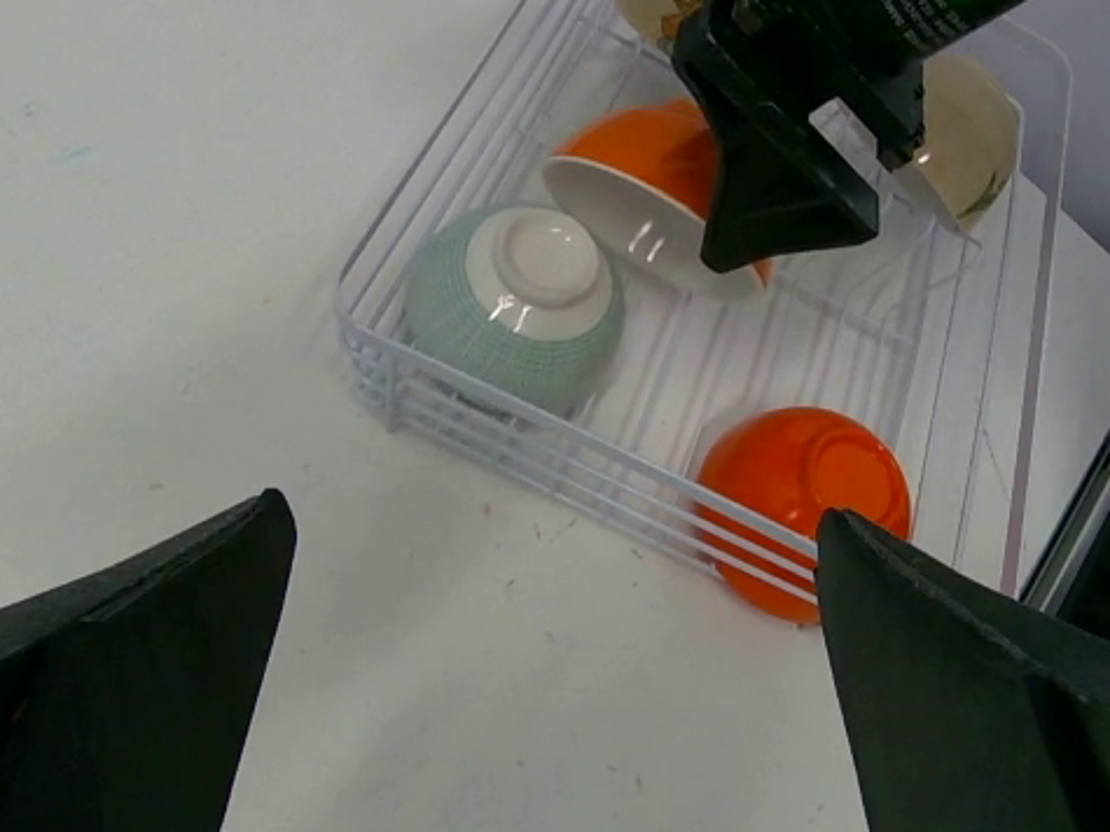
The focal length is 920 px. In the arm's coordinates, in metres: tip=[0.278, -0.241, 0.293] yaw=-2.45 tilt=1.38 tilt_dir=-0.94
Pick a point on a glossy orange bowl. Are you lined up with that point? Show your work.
Glossy orange bowl: pixel (634, 176)
Where the gripper would land if lowered vertically: (370, 751)
Gap right in the image ~ 0.063 m
Gap up in the image ~ 0.201 m
Image right, in the arm's axes = (cos(yaw), sin(yaw)) = (cos(-2.45), sin(-2.45)) = (-0.770, -0.638)
Image up, in the arm's axes = (-sin(yaw), cos(yaw)) = (0.638, -0.770)
Move = gap right * image right + gap up * image up = 0.063 * (-0.770, -0.638) + 0.201 * (0.638, -0.770) = (0.080, -0.195) m
Target = tip + move = (0.278, -0.241) + (0.080, -0.195) = (0.358, -0.436) m
Distance to move = sqrt(0.080**2 + (-0.195)**2) = 0.211 m
Lined up (within 0.02 m)? 0.211 >= 0.02, so no
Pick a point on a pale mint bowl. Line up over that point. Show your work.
Pale mint bowl: pixel (480, 340)
Where the gripper would land if lowered vertically: (370, 751)
Gap right in the image ~ 0.019 m
Gap up in the image ~ 0.159 m
Image right, in the arm's axes = (cos(yaw), sin(yaw)) = (cos(-2.45), sin(-2.45)) = (-0.770, -0.638)
Image up, in the arm's axes = (-sin(yaw), cos(yaw)) = (0.638, -0.770)
Move = gap right * image right + gap up * image up = 0.019 * (-0.770, -0.638) + 0.159 * (0.638, -0.770) = (0.087, -0.135) m
Target = tip + move = (0.278, -0.241) + (0.087, -0.135) = (0.365, -0.376) m
Distance to move = sqrt(0.087**2 + (-0.135)**2) = 0.161 m
Lined up before moving (within 0.02 m)? 0.161 >= 0.02, so no
